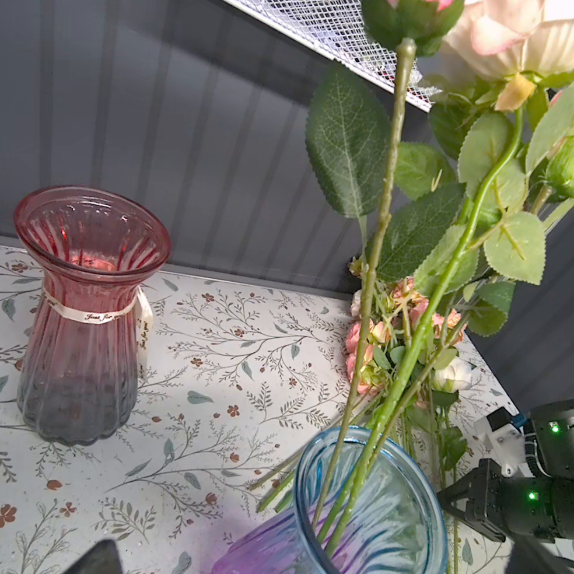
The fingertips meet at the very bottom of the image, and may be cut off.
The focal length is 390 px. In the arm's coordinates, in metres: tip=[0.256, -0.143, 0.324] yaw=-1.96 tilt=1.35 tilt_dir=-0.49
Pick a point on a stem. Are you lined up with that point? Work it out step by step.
Stem: at (405, 54)
Going straight down, the gripper lands: below the image
Offset right in the image ≈ 0.005 m
Offset up in the image ≈ 0.157 m
Image right, in the arm's axes = (cos(yaw), sin(yaw)) = (cos(-1.96), sin(-1.96)) = (-0.379, -0.925)
Image up, in the arm's axes = (-sin(yaw), cos(yaw)) = (0.925, -0.379)
Move = offset right × image right + offset up × image up = 0.005 × (-0.379, -0.925) + 0.157 × (0.925, -0.379) = (0.143, -0.064) m
Target = tip + move = (0.256, -0.143) + (0.143, -0.064) = (0.399, -0.207) m
Length of the move = √(0.143² + (-0.064)²) = 0.157 m
Lined up (within 0.02 m)? 0.157 ≥ 0.02, so no
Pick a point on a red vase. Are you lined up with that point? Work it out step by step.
Red vase: at (98, 244)
Going straight down, the gripper lands: below the image
Offset right in the image ≈ -0.136 m
Offset up in the image ≈ 0.257 m
Image right, in the arm's axes = (cos(yaw), sin(yaw)) = (cos(-1.96), sin(-1.96)) = (-0.379, -0.925)
Image up, in the arm's axes = (-sin(yaw), cos(yaw)) = (0.925, -0.379)
Move = offset right × image right + offset up × image up = -0.136 × (-0.379, -0.925) + 0.257 × (0.925, -0.379) = (0.289, 0.028) m
Target = tip + move = (0.256, -0.143) + (0.289, 0.028) = (0.545, -0.115) m
Length of the move = √(0.289² + 0.028²) = 0.290 m
Lined up (within 0.02 m)? 0.290 ≥ 0.02, so no
